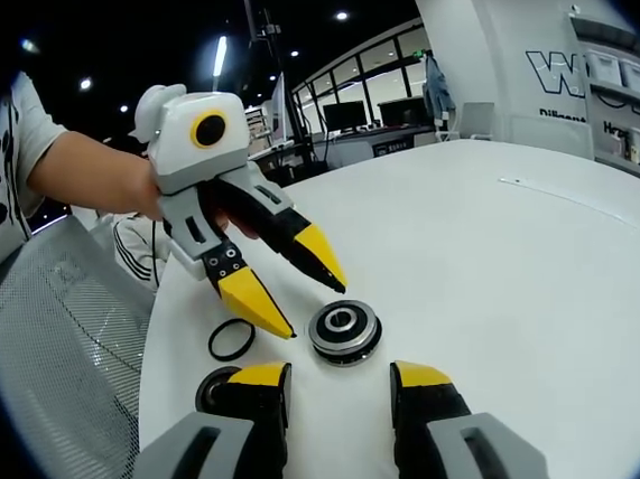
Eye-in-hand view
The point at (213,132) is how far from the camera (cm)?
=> It's about 13.9 cm away.
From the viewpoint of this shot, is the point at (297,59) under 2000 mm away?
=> no
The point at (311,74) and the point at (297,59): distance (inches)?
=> That's roughly 23.1 in.
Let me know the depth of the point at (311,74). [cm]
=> Roughly 414.4 cm.
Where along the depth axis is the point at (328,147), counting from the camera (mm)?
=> Roughly 2430 mm from the viewpoint.
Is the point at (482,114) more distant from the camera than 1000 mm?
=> yes
